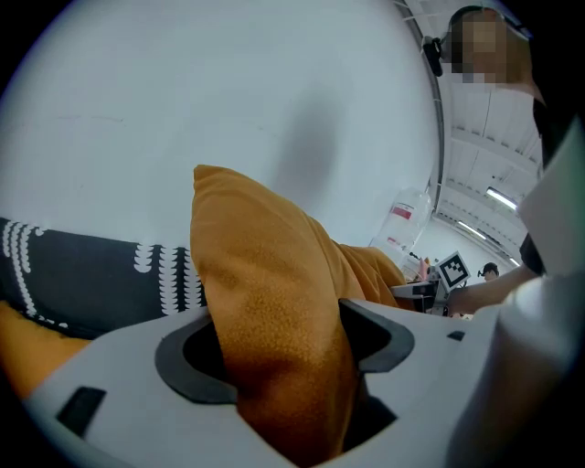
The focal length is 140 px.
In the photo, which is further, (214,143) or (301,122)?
(301,122)

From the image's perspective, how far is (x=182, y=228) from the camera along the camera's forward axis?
1.023 ft

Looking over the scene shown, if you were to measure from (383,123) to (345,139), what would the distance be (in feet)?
1.089

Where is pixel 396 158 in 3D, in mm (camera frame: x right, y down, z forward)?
(703, -503, 698)

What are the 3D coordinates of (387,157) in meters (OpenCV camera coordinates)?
(0.572, -0.453, 0.640)

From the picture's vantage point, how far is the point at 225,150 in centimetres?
28.5

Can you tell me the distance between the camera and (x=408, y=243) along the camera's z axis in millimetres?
858

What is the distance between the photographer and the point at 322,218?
577 mm

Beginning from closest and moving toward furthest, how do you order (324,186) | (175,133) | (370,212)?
(175,133) → (324,186) → (370,212)

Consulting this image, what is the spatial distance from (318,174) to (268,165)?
0.193 m

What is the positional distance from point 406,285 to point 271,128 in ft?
1.622

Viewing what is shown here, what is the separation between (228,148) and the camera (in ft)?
0.938

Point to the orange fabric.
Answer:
[275,339]

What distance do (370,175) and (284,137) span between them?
52.4 cm

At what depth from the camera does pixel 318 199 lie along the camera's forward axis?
0.518 metres

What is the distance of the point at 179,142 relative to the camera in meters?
0.222

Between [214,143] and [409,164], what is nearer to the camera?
[214,143]

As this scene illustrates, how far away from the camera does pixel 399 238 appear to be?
897 mm
